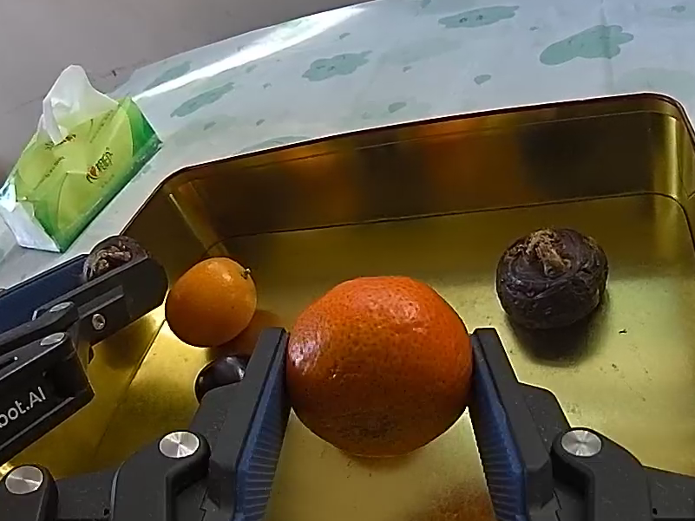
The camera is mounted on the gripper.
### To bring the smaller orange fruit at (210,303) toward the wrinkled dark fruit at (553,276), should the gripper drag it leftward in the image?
no

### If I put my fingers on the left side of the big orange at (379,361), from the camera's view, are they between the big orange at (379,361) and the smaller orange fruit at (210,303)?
yes

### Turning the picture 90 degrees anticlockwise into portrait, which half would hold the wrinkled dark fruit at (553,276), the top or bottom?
top

